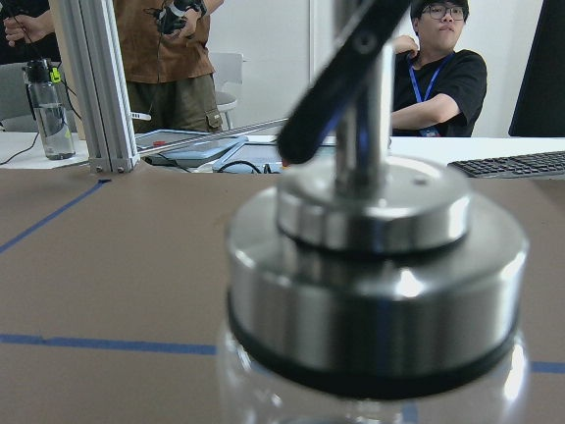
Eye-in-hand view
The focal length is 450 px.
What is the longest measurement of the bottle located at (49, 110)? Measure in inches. 9.2 inches
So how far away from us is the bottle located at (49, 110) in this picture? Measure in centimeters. 109.3 centimeters
